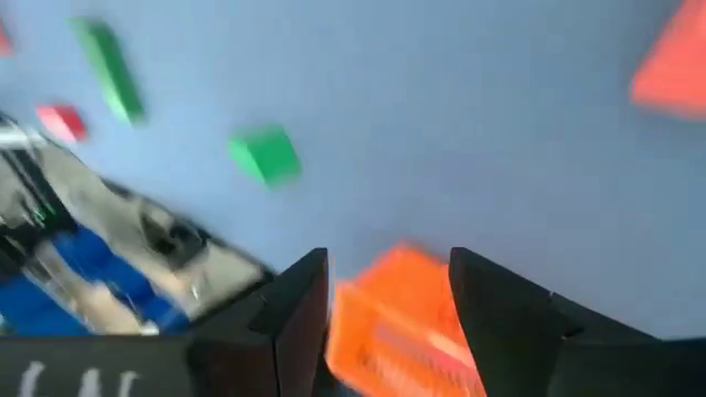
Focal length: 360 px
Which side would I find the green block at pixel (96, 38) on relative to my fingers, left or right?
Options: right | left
left
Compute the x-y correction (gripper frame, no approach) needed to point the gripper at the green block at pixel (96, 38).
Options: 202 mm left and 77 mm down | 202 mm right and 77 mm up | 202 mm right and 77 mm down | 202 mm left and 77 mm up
202 mm left and 77 mm up
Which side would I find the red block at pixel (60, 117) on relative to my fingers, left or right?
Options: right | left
left
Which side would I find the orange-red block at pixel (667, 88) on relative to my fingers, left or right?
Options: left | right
right
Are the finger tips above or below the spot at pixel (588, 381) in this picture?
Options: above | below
above
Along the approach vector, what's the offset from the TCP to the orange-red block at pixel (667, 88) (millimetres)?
21 mm
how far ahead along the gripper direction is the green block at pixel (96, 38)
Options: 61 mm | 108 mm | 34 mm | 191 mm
191 mm
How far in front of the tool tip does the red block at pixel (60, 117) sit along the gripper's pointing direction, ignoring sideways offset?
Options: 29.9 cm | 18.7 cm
29.9 cm
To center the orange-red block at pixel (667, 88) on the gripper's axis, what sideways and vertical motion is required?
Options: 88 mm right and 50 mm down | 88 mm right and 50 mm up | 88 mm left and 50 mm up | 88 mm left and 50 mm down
88 mm right and 50 mm up
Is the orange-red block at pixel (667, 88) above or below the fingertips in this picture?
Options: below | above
above
